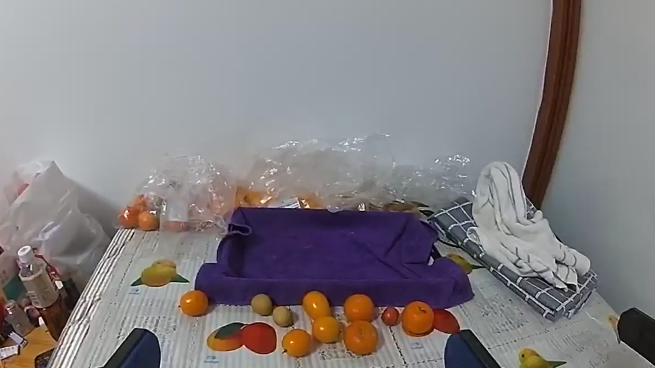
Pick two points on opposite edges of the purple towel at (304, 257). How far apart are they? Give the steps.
True size ≈ 34.8 cm
Endpoints: (216, 256), (447, 259)
Size in pixels = sqrt((447 - 216)^2 + (259 - 256)^2) = 231 px
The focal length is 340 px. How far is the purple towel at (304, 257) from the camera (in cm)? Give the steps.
Depth = focal length * true size / size in pixels = 340 * 34.8 / 231 = 51.2 cm
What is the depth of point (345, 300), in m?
0.447
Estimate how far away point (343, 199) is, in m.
0.636
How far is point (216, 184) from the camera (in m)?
0.604
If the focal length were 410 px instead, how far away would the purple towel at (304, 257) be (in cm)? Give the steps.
Depth = focal length * true size / size in pixels = 410 * 34.8 / 231 = 61.8 cm
